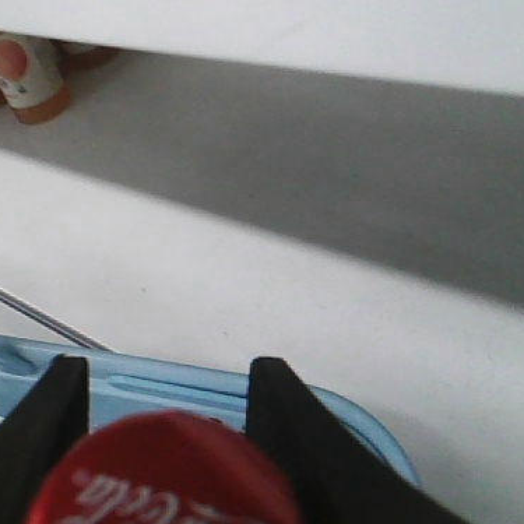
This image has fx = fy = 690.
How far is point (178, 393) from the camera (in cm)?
23.3
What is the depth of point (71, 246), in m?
0.54
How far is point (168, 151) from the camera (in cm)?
59.2
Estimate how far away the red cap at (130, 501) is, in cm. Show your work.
True span: about 2.8 cm
Opposite edges: (35, 501), (294, 501)
Span in pixels = 294 - 35 = 259 px
Depth = focal length * true span / span in pixels = 690 * 2.8 / 259 = 7.5 cm
